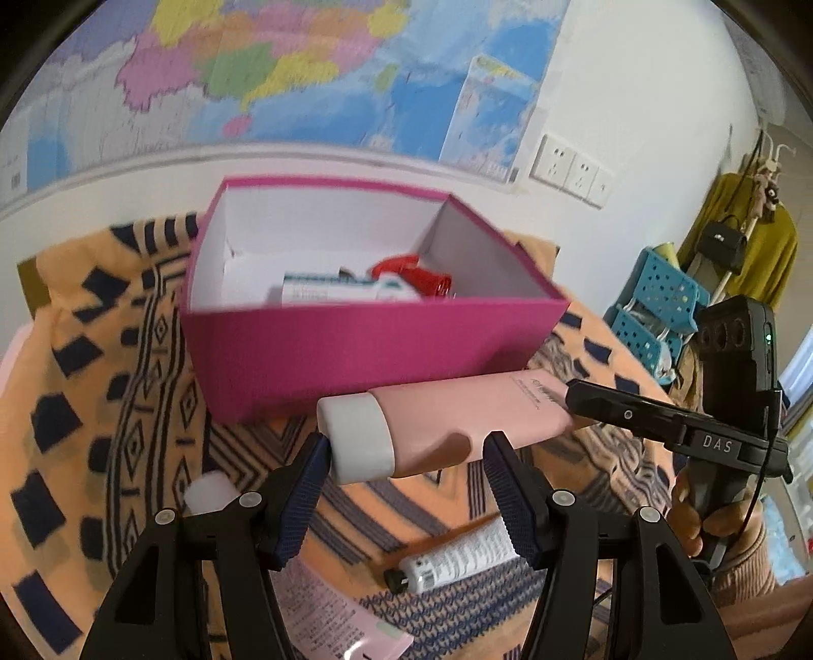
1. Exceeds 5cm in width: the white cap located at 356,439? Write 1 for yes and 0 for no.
0
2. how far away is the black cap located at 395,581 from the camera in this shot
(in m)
It's 0.141m away.
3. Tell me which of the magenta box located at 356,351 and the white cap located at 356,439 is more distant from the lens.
The farther one is the magenta box.
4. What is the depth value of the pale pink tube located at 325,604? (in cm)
The depth is 12.0cm.
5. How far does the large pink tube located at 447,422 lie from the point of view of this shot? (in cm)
Approximately 13.2cm.
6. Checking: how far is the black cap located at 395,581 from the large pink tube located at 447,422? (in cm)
My estimate is 10.0cm.
